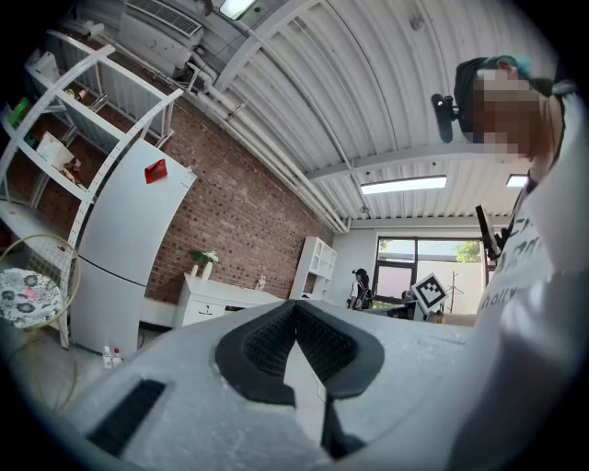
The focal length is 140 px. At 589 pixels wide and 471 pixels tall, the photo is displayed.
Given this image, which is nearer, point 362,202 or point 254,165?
point 254,165

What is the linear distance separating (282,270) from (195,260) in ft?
4.772

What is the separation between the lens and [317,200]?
2754mm

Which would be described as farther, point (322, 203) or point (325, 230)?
point (325, 230)

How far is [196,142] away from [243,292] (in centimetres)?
195.4

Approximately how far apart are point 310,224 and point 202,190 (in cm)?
220.5

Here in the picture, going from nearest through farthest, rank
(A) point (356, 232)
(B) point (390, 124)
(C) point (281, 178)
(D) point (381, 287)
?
(B) point (390, 124)
(C) point (281, 178)
(D) point (381, 287)
(A) point (356, 232)

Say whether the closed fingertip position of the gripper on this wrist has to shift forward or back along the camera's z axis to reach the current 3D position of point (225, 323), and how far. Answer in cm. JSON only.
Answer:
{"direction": "back", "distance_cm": 4.0}

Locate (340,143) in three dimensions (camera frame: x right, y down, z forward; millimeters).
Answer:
(664, -1312, 1794)

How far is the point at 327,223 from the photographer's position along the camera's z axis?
3.609m

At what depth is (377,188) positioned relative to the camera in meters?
1.830

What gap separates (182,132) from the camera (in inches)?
45.68

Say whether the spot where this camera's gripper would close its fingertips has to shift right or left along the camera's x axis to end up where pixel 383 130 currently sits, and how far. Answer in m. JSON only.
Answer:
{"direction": "right", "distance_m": 1.108}

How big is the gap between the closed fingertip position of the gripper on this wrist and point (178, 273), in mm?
1763

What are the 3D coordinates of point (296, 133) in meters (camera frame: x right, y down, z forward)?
(0.014, -1.474, 1.812)

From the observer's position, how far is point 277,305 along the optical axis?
0.098 m

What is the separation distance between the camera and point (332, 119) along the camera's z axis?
4.841ft

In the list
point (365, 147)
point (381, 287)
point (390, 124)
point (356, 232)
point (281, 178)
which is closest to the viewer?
point (390, 124)

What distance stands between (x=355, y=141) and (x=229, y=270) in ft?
8.121

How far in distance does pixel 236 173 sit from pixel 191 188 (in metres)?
0.648

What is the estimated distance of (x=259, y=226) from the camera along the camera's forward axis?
2.066 metres

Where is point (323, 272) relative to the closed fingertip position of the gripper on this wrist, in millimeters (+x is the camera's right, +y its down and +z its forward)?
(588, 808, 2792)

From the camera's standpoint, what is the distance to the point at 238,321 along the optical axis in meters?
0.074

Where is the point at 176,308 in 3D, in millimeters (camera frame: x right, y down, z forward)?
(-1314, 835, 1137)

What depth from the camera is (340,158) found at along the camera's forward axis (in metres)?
2.049

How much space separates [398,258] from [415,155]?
2559 millimetres

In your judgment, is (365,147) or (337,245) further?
(337,245)
